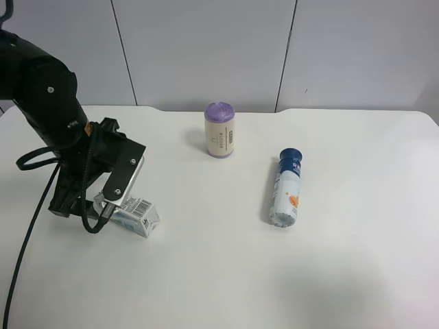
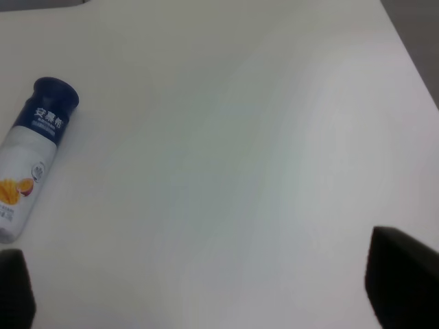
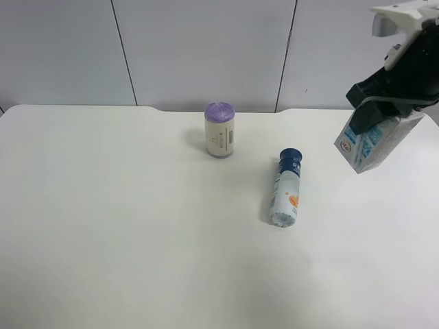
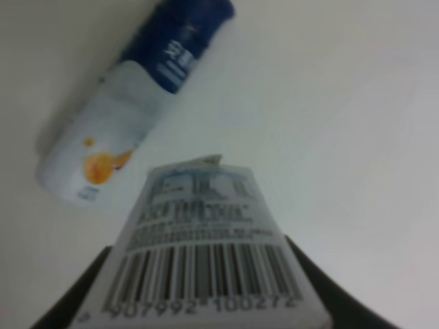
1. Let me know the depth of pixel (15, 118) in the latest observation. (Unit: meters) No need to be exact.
0.33
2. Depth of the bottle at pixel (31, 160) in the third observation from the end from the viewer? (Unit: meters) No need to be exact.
0.41
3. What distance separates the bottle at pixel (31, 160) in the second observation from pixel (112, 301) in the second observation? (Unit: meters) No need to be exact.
0.16
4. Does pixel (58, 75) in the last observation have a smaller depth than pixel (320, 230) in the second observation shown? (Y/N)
Y
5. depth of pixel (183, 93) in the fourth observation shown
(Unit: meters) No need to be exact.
0.33
